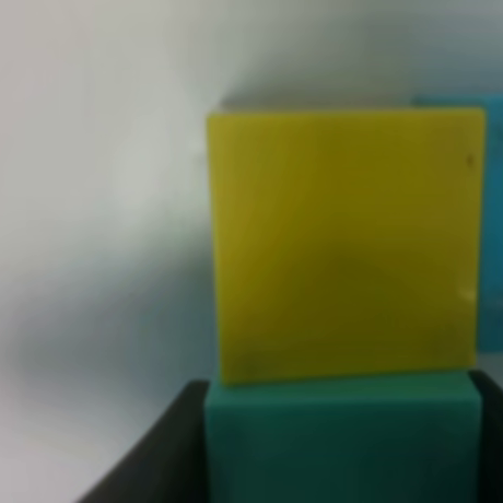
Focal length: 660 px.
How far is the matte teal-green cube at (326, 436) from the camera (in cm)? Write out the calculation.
True size ≈ 4.6 cm
Edge pixels: (206, 436), (480, 436)
Size in pixels = 480 − 206 = 274 px
Distance from the camera = focal length × true size / size in pixels = 660 × 4.6 / 274 = 11.1 cm
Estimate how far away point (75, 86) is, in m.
0.14
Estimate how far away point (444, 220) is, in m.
0.11
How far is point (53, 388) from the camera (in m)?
0.15
